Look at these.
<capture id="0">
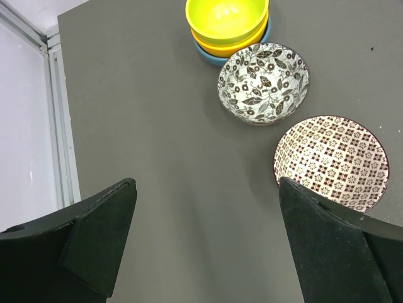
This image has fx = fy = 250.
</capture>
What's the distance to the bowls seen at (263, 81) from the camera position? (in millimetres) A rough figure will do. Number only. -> 364
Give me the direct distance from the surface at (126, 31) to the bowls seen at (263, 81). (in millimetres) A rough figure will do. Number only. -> 291
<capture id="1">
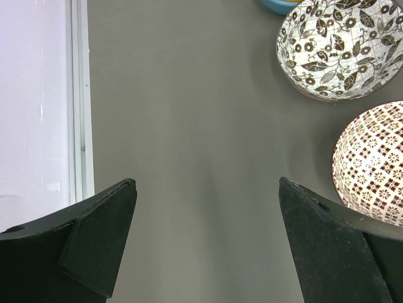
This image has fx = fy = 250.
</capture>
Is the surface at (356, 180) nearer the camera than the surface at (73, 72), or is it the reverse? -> surface at (356, 180)
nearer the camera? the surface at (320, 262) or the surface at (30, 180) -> surface at (320, 262)
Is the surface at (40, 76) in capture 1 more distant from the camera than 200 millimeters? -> yes
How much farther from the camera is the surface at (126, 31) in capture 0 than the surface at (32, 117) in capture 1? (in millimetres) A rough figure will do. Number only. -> 99
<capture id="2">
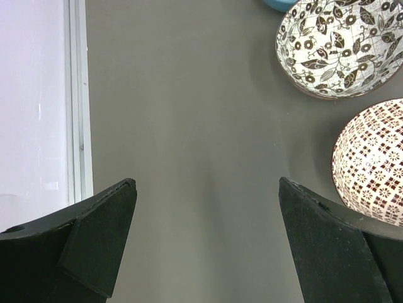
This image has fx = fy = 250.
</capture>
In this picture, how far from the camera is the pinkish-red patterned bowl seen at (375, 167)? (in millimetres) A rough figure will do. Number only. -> 247
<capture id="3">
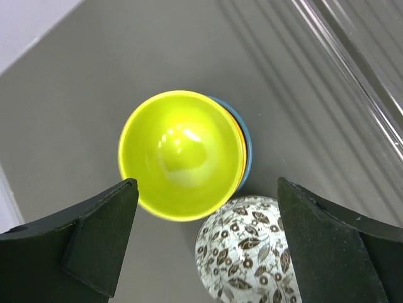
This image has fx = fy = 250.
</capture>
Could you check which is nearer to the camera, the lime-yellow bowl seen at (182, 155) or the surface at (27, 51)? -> lime-yellow bowl seen at (182, 155)
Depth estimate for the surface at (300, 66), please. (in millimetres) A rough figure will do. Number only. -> 255
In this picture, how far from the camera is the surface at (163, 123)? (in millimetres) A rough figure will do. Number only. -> 230
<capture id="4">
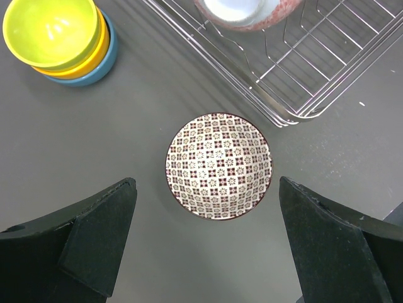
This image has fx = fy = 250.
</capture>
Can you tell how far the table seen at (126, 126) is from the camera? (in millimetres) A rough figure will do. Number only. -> 345
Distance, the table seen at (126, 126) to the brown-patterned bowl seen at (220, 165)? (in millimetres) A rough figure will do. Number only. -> 155
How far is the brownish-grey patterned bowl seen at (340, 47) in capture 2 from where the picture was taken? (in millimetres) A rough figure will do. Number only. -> 274
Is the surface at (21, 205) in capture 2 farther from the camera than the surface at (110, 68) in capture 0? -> no
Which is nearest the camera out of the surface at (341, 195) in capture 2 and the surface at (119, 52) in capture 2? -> surface at (341, 195) in capture 2
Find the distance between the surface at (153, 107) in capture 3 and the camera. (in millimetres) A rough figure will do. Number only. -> 216
